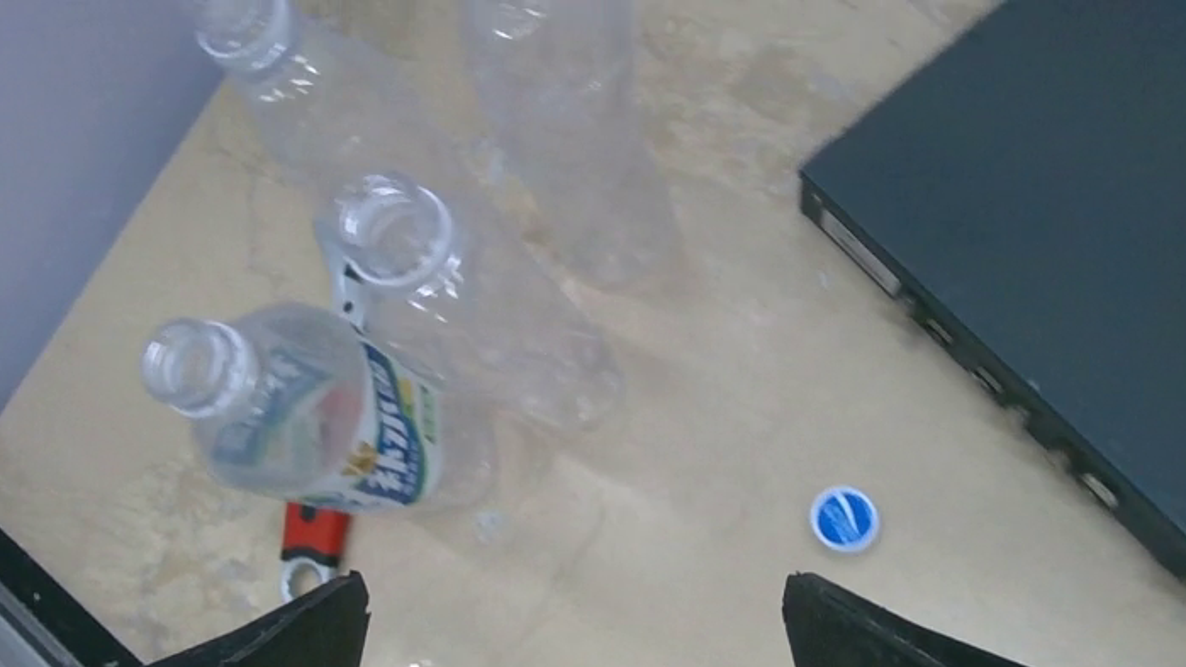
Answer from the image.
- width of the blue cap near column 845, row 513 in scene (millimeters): 31
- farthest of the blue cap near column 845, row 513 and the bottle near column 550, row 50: blue cap
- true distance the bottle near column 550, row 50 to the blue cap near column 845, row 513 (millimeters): 229
